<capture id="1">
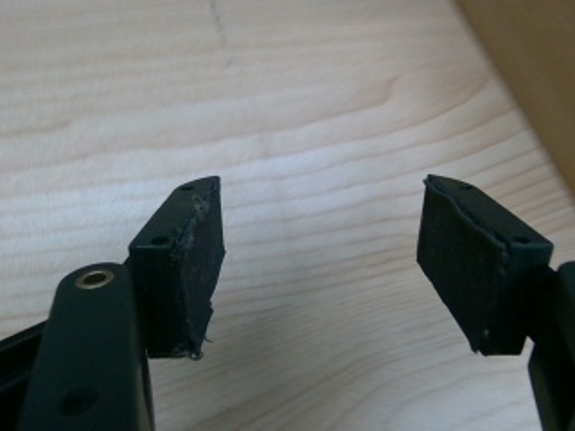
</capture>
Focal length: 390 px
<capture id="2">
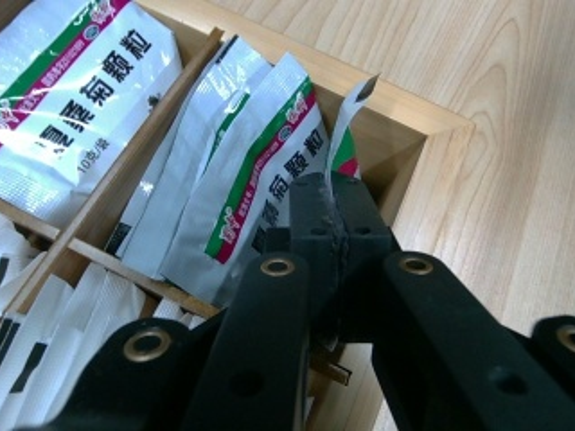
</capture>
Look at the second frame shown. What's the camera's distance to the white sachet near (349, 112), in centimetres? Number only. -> 10.5
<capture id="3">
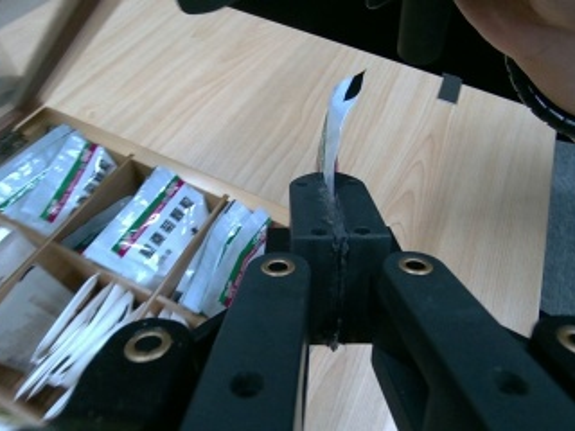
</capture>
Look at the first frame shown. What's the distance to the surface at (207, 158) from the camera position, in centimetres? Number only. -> 14.4
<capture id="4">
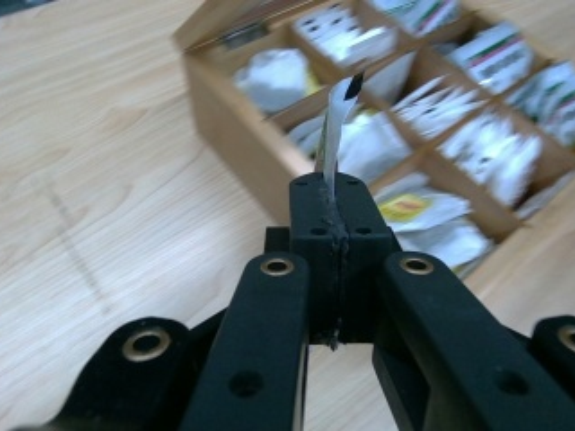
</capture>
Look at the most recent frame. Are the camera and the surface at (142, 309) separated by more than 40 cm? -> No.
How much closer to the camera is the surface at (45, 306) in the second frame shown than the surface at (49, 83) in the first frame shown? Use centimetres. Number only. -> 6.5
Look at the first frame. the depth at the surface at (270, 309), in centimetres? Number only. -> 12.5
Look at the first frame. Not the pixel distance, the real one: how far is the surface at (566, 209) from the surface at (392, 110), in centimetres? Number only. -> 8.1
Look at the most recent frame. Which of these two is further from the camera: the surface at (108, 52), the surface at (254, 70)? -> surface at (108, 52)
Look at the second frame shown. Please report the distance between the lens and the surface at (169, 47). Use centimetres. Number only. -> 11.6
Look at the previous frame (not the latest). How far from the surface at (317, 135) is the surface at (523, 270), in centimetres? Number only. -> 21.3
